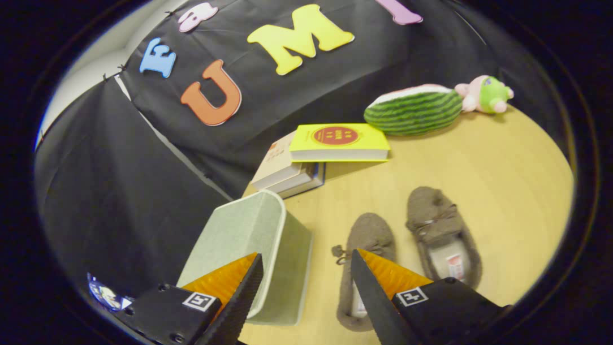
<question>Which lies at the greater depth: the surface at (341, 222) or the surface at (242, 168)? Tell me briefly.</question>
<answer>The surface at (242, 168), I'd say.</answer>
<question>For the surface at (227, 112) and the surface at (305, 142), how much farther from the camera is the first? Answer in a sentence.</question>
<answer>The gap is 28.2 cm.</answer>
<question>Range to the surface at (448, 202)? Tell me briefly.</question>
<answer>Close to 19.5 cm.</answer>
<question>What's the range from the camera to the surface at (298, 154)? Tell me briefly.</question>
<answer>Around 48.7 cm.</answer>
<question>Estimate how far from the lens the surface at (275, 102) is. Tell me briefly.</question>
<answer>Depth: 73.4 cm.</answer>
